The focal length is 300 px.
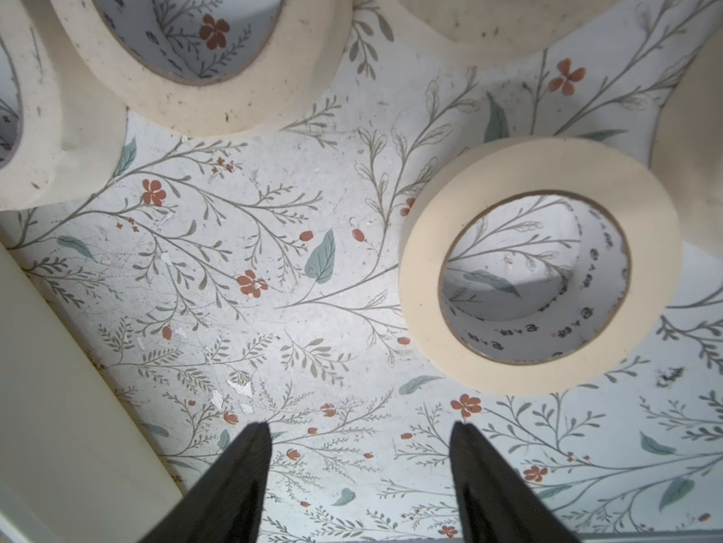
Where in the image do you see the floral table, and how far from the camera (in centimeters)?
(361, 426), 22.9 centimeters

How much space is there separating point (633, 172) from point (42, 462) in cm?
32.4

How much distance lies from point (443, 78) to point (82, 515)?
12.06 inches

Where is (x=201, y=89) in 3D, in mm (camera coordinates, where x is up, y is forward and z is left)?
(69, 124, 65)

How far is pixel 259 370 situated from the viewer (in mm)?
222

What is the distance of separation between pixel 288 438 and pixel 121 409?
0.431 feet

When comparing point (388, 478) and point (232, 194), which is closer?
point (232, 194)

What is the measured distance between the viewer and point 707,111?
11.9 centimetres

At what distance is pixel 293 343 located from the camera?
0.209 meters

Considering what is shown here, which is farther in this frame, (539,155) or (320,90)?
(320,90)

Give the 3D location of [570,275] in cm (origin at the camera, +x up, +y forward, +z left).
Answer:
(-0.2, 17.1, -11.9)

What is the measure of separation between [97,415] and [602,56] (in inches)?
14.02

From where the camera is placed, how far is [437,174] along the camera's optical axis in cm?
15.2

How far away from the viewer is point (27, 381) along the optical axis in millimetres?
182

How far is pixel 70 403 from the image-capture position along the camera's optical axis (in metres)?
0.202

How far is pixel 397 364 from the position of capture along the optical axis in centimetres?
20.6

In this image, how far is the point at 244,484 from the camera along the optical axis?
77 millimetres

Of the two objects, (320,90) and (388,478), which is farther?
(388,478)
